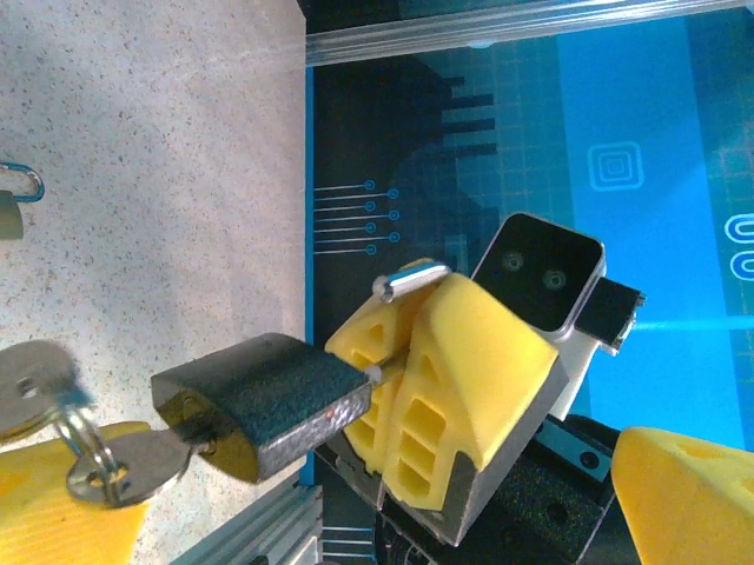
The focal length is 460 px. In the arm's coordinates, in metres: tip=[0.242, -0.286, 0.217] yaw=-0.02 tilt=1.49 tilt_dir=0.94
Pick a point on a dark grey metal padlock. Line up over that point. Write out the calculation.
Dark grey metal padlock: pixel (259, 399)
Going straight down, the gripper lands at: (383, 450)
Error right in the image: about -0.027 m
Error up in the image: about 0.004 m
Image right, in the arm's axes = (cos(yaw), sin(yaw)) = (cos(-0.02), sin(-0.02)) = (1.000, -0.020)
Image up, in the arm's axes = (-sin(yaw), cos(yaw)) = (0.020, 1.000)
Move = error right * image right + error up * image up = -0.027 * (1.000, -0.020) + 0.004 * (0.020, 1.000) = (-0.027, 0.005) m
Target = tip + move = (0.242, -0.286) + (-0.027, 0.005) = (0.215, -0.281) m
Length of the move = sqrt((-0.027)^2 + 0.005^2) = 0.027 m
Lined up before the move (within 0.02 m)? 0.027 >= 0.02, so no
